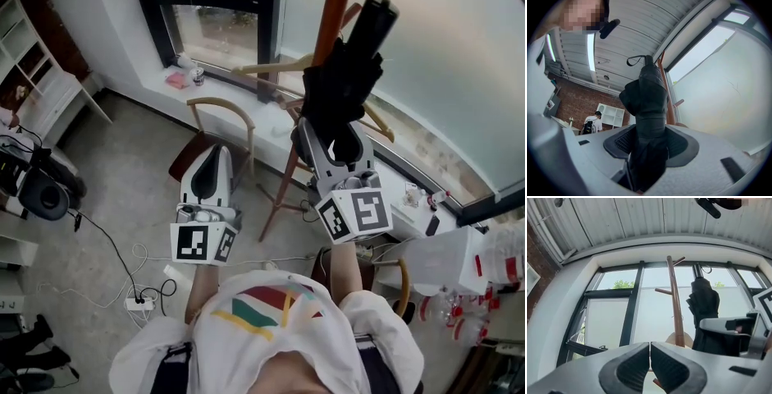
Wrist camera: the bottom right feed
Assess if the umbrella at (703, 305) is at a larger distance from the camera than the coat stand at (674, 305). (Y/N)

N

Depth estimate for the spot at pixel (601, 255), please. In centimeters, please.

approx. 145.0cm

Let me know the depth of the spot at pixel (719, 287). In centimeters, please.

approx. 110.5cm

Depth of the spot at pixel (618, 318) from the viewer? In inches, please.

approx. 45.0in

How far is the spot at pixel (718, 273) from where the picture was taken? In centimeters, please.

approx. 129.5cm

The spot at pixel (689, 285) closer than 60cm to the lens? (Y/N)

N

